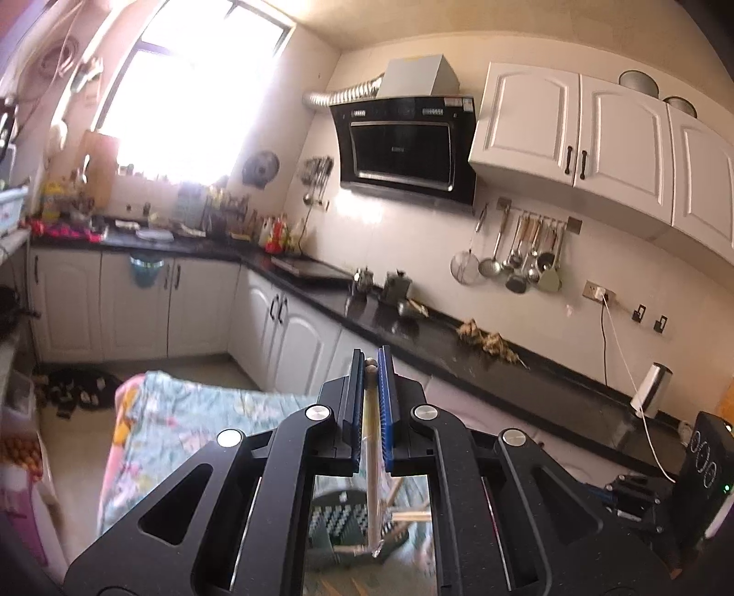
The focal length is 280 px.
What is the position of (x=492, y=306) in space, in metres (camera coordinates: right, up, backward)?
(0.596, -0.066, -1.243)

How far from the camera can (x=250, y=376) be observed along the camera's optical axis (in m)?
1.488

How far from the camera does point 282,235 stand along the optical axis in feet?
6.034

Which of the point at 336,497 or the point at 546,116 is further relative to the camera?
the point at 546,116

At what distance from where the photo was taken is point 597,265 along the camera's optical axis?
0.945 metres

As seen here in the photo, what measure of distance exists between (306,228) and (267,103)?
1.064 metres

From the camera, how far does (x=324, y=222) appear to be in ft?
6.236

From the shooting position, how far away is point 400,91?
1.188m

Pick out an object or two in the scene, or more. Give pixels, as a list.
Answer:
- pale chopstick (373, 440)

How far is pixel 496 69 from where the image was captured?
88.4cm

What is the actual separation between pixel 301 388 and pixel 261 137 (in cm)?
177.5

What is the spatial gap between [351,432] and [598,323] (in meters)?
1.344

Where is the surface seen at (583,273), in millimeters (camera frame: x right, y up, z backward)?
(964, 80, -983)

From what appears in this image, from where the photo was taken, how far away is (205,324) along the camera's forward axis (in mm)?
1437

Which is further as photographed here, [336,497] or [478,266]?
[478,266]

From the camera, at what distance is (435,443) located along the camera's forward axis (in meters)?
0.065

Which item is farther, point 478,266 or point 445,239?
point 445,239

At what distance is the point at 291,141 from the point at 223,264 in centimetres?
121.3
